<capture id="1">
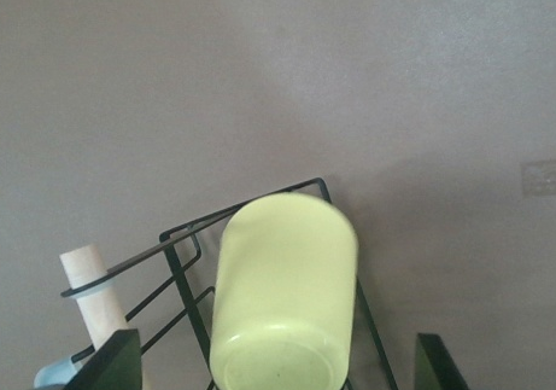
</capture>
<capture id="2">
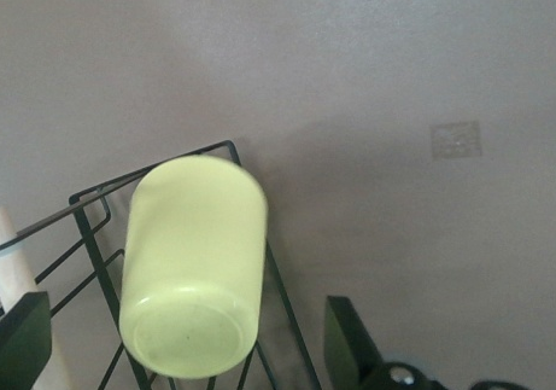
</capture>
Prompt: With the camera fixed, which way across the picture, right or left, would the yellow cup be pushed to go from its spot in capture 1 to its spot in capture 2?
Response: Left.

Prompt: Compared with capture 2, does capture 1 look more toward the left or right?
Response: Left.

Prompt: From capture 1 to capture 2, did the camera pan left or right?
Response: Right.

